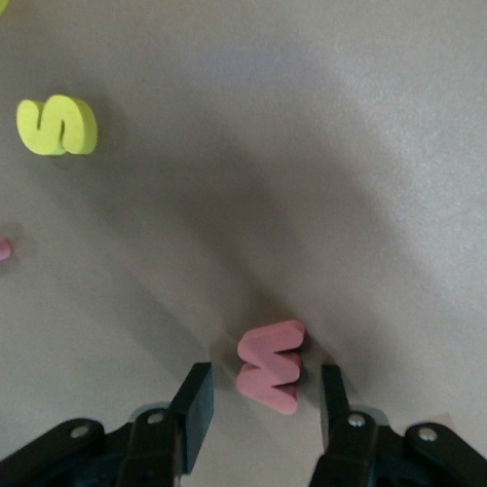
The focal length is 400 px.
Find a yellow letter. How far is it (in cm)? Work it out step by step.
Location: (58, 126)
Edge pixels: (18, 127), (96, 124)
Size in the image = √((96 − 18)² + (127 − 124)²) = 78 px
Actual size ≈ 2.7 cm
Depth = focal length × actual size ÷ size in the image = 400 × 2.7 ÷ 78 = 13.8 cm
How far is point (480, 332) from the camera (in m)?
0.15
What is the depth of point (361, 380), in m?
0.16
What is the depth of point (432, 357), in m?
0.15
